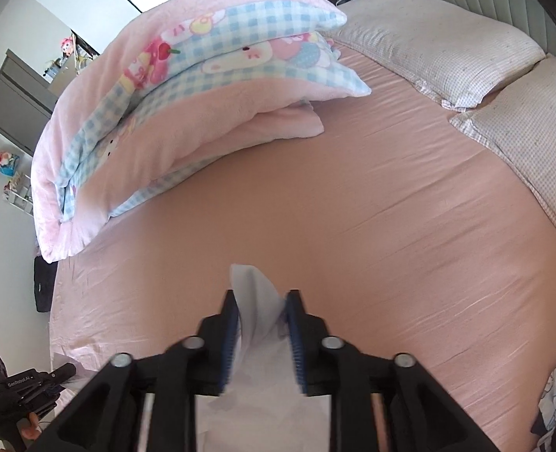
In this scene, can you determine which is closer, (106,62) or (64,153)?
(106,62)

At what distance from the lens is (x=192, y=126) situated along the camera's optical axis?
1.091 ft

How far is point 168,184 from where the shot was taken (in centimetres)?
52.3

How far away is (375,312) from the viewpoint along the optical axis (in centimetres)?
24.1

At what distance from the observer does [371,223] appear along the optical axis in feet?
0.953

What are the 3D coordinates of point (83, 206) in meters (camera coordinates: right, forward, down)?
(-0.451, 0.426, -0.050)

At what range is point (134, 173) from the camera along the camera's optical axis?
14.87 inches

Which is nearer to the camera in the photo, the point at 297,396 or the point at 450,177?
the point at 297,396

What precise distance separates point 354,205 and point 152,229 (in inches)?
17.36

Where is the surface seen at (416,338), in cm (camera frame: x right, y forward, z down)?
(15.1, 20.7, 11.8)

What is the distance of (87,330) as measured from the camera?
48.1cm

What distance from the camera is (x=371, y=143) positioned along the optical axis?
0.343 m

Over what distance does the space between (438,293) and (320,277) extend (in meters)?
0.147

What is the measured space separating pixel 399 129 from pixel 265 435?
0.464 meters

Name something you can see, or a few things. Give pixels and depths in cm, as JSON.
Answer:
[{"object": "folded cartoon quilt", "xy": [186, 92], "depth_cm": 31.1}, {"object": "pink sheet", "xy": [400, 205], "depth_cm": 28.2}]

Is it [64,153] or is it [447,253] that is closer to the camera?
[447,253]

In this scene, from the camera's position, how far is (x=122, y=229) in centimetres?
58.7

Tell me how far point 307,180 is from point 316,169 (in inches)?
0.98
